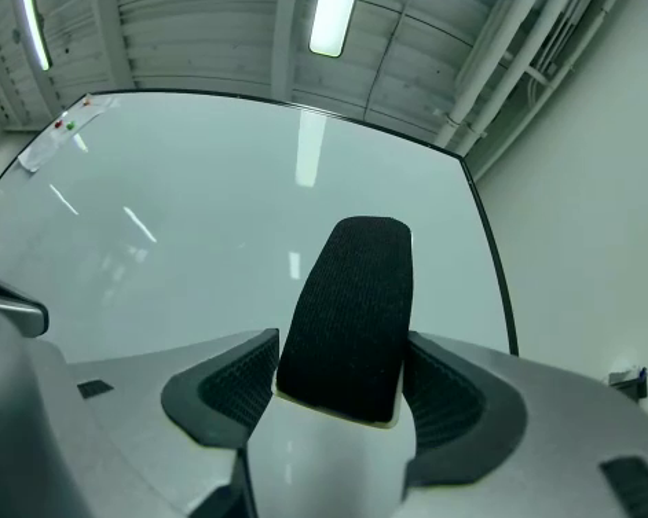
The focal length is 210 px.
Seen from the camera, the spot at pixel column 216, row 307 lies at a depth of 19.9 cm.
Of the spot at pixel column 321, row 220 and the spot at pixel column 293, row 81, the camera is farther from the spot at pixel column 293, row 81.
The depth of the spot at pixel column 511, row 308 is 25.0 cm.
